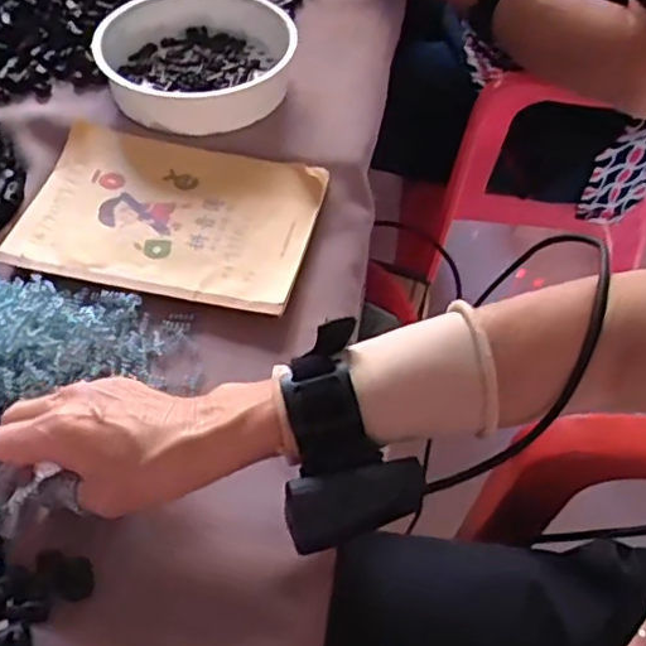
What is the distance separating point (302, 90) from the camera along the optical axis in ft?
2.091

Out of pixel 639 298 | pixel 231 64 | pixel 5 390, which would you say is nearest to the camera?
pixel 639 298

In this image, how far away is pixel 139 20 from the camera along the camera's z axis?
656mm

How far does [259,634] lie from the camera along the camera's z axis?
374 mm

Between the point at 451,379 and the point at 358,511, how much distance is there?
8.0 centimetres

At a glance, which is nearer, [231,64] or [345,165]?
[345,165]

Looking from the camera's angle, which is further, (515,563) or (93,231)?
(93,231)

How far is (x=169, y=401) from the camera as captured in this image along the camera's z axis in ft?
1.259

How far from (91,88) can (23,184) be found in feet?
0.364

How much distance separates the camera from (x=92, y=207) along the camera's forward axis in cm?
54.4

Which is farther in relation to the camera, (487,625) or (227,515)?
(487,625)

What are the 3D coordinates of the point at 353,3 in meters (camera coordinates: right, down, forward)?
(0.032, -0.333, 0.748)

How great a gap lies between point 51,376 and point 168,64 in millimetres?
325

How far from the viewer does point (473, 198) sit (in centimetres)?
88.1

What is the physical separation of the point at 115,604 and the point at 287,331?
7.74 inches

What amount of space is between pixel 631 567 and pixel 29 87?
1.967 feet

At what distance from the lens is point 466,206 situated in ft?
2.919

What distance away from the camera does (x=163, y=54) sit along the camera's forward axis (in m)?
0.650

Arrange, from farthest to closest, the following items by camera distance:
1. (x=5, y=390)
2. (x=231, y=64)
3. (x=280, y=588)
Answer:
(x=231, y=64) > (x=5, y=390) > (x=280, y=588)

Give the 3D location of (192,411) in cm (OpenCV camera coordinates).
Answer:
(-6.7, 4.6, 37.4)

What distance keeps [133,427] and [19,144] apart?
0.332 meters

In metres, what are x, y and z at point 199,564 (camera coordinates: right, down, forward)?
(-0.067, 0.132, 0.399)

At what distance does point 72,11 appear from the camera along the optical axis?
25.18 inches
